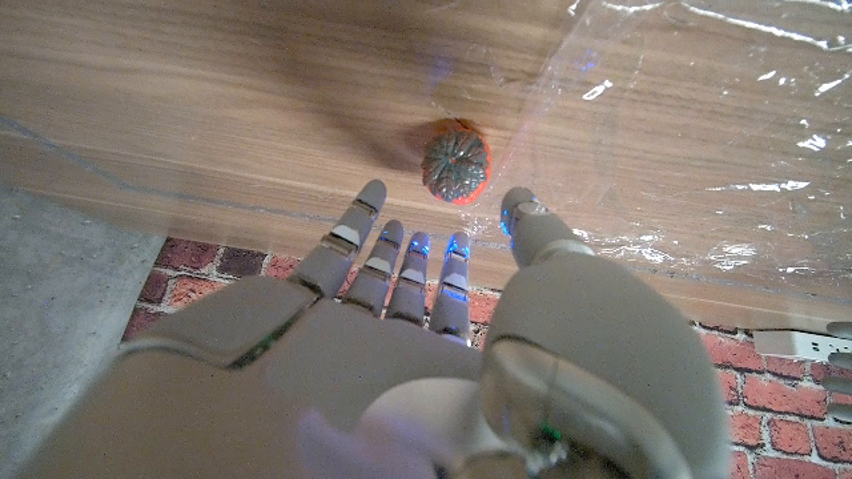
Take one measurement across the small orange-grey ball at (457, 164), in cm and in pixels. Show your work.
Actual span: about 4.1 cm
Endpoints: (430, 191), (484, 138)
Span in pixels = sqrt((484 - 430)^2 + (191 - 138)^2) = 76 px
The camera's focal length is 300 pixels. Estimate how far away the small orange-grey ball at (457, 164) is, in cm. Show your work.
Depth = focal length * actual span / span in pixels = 300 * 4.1 / 76 = 16.2 cm
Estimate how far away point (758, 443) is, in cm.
59.4
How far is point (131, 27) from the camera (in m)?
0.14
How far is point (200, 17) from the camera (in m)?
0.13
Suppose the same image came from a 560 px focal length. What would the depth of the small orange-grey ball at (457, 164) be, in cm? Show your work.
Depth = focal length * actual span / span in pixels = 560 * 4.1 / 76 = 30.2 cm
